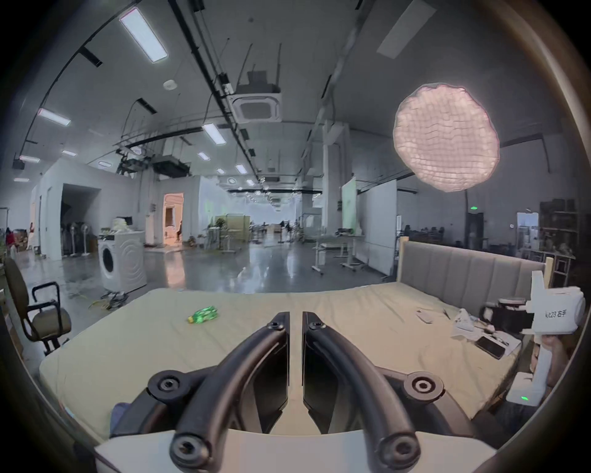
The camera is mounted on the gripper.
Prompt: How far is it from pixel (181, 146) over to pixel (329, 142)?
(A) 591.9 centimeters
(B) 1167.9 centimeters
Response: (A) 591.9 centimeters

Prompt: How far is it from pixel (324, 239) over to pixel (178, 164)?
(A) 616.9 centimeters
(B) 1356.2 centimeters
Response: (A) 616.9 centimeters

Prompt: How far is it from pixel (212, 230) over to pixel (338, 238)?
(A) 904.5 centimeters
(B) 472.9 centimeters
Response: (B) 472.9 centimeters

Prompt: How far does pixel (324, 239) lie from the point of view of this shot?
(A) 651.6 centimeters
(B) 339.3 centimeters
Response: (B) 339.3 centimeters

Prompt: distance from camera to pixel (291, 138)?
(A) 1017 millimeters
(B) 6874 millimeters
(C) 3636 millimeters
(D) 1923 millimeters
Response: (B) 6874 millimeters

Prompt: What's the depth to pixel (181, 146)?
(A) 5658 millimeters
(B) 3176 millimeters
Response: (A) 5658 millimeters

